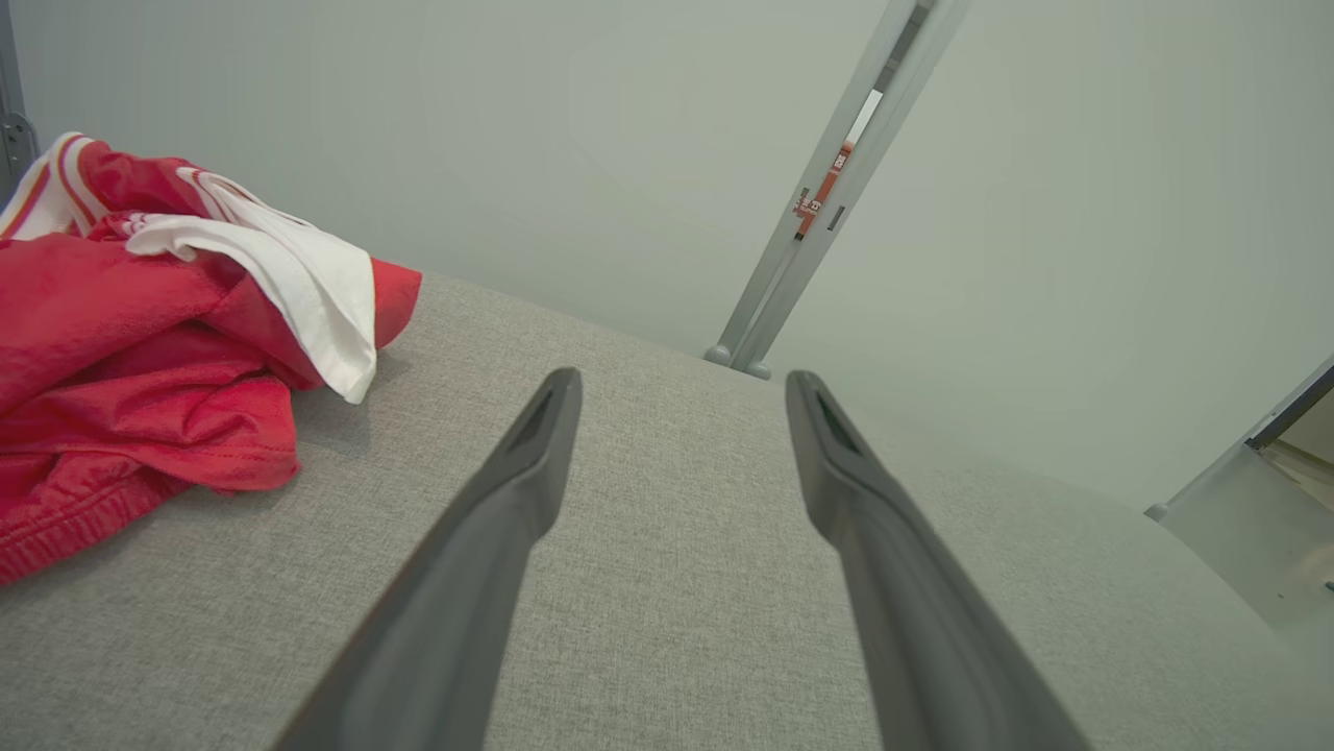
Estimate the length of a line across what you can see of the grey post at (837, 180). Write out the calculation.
True size ~ 8.1 cm
Edges: (808, 165), (862, 193)
Size in the image = sqrt((862 - 808)**2 + (193 - 165)**2) = 61 px
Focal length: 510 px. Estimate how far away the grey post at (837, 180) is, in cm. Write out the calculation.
Distance from the camera = focal length * true size / size in the image = 510 * 8.1 / 61 = 67.7 cm
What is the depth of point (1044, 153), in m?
0.634
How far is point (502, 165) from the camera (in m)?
0.650
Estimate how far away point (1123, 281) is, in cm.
72.3
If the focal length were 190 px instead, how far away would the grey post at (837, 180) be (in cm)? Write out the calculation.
Distance from the camera = focal length * true size / size in the image = 190 * 8.1 / 61 = 25.2 cm
